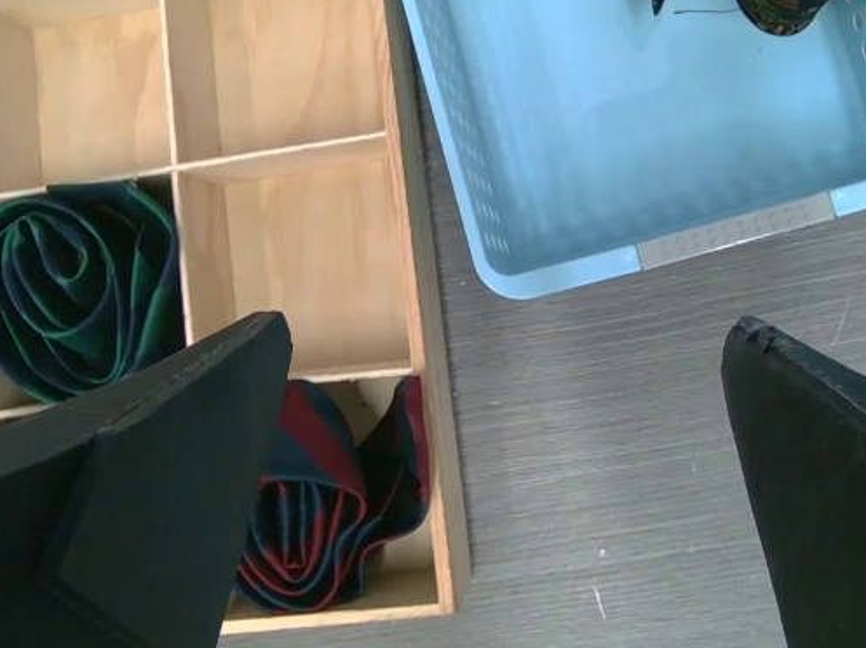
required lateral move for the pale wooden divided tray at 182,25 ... left
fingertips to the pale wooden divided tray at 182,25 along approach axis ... 25.2 cm
